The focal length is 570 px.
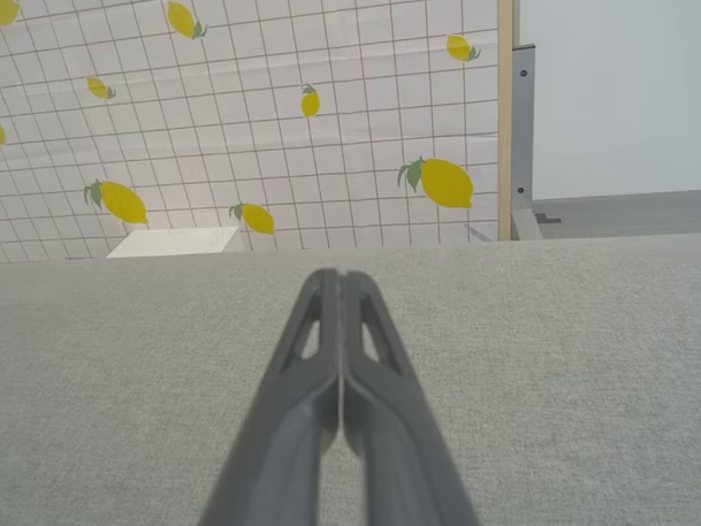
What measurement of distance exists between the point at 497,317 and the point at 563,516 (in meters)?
0.129

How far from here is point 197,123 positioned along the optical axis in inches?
34.62

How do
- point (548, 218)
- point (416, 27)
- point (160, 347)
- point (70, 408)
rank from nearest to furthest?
1. point (70, 408)
2. point (160, 347)
3. point (416, 27)
4. point (548, 218)

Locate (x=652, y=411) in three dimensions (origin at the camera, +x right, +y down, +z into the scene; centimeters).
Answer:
(13.6, 6.7, 26.4)

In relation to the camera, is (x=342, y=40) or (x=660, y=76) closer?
(x=342, y=40)

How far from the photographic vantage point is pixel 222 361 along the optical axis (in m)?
0.324

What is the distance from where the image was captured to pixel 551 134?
972 millimetres

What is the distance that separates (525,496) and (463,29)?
25.89 inches

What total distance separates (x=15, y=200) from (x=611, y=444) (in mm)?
1072

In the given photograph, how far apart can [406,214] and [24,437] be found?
68.8 centimetres

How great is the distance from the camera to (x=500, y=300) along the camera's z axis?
351 millimetres

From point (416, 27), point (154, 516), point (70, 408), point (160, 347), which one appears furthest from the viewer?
point (416, 27)

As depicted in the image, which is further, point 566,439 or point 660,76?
point 660,76

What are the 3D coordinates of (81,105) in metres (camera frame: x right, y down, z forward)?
(-0.438, -0.257, 0.892)

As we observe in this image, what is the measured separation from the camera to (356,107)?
82.6 cm

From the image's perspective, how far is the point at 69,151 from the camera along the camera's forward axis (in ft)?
3.081

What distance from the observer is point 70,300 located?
1.337 feet

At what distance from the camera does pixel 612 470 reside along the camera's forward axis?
0.240m

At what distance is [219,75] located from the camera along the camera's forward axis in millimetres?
833

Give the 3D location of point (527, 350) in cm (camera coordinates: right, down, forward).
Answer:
(9.4, 4.6, 30.8)

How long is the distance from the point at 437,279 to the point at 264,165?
57.9 centimetres

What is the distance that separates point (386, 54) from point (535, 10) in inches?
10.85
